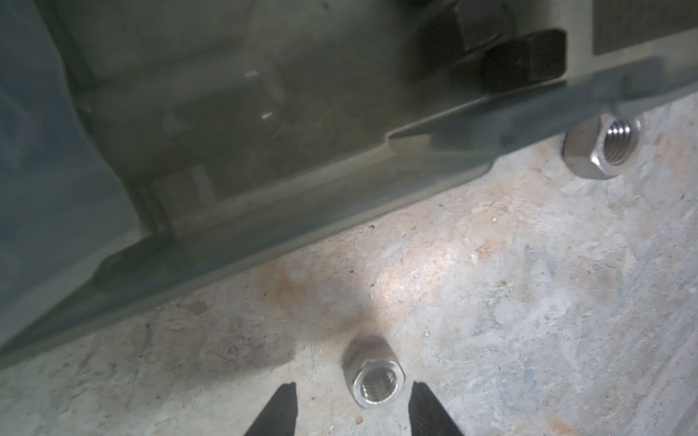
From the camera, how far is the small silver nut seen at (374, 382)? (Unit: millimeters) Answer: approximately 108 millimeters
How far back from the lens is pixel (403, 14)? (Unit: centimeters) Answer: approximately 9.1 centimeters
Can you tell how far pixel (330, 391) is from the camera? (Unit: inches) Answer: approximately 4.5 inches
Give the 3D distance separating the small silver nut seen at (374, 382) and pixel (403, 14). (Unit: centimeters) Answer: approximately 12.2 centimeters
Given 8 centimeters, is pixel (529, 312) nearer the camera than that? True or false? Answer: false
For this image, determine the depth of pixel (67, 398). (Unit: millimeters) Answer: approximately 91 millimeters
